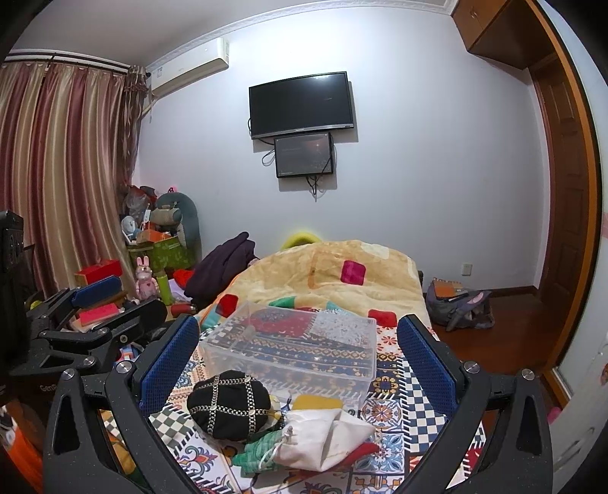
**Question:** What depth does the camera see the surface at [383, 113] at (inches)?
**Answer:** 52.9 inches

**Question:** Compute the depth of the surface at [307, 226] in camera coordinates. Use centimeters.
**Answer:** 170.8 centimeters

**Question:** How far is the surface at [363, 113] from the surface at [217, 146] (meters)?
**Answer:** 1.153 meters

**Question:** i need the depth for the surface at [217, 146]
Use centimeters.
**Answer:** 169.4 centimeters

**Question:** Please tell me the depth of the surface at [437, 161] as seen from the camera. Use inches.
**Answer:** 52.7 inches

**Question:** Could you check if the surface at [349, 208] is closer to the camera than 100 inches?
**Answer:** yes

